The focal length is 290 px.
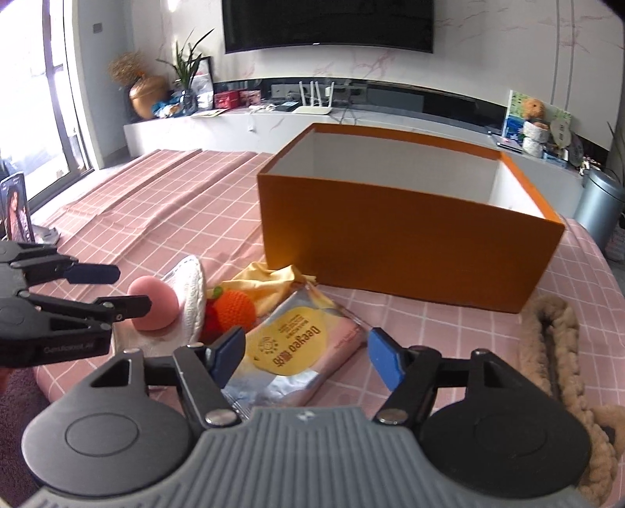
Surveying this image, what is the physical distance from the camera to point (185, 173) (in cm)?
56.4

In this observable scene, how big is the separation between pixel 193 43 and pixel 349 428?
2262mm

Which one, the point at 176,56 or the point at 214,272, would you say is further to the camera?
the point at 176,56

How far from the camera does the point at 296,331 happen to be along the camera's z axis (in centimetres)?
22.8

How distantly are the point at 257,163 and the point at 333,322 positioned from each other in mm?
443

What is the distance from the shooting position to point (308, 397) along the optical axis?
0.20 metres

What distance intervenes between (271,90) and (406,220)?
1.74 m

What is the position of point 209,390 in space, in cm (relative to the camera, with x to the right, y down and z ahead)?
(-2.6, 3.3, 6.8)

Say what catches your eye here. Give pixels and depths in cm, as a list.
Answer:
- crumpled yellow cloth [270,283]: 27.6 cm
- orange crocheted ball [234,308]: 23.9 cm
- yellow round label [296,347]: 21.8 cm

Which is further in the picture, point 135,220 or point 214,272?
point 135,220

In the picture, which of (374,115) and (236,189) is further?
(374,115)

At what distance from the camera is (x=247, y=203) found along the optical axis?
0.45 meters

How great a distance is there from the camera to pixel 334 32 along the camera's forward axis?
1.15 meters

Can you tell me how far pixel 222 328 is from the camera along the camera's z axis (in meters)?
0.23

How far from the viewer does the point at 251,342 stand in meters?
0.21

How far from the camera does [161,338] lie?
237 millimetres

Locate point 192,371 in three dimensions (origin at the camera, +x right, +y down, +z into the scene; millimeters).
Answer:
(-34, 31, 76)

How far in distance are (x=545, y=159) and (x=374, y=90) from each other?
3.231 ft
